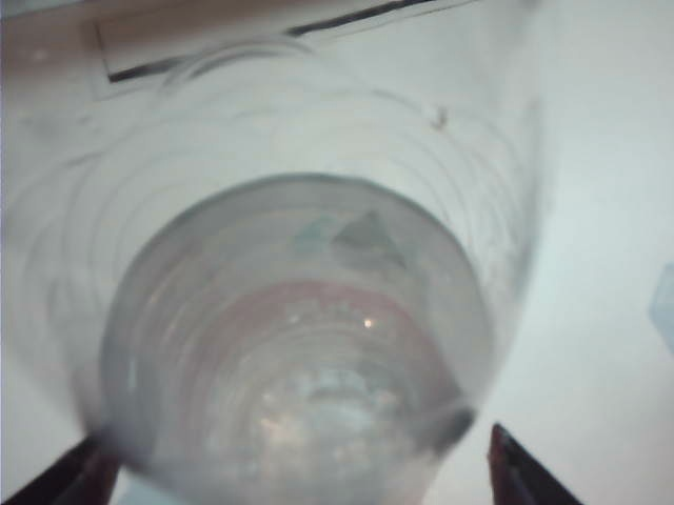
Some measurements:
How far away from the viewer does the spot at (658, 60) sit?
About 33.7 centimetres.

The spot at (10, 467) is how far from the camera?
Looks like 18.8 centimetres.

Say which is nearer to the lens: the spot at (329, 421) or the spot at (384, 141).
The spot at (329, 421).

What's the as-the-crow-flies distance from the spot at (384, 141) to the spot at (329, 421)?
roughly 17.3 centimetres

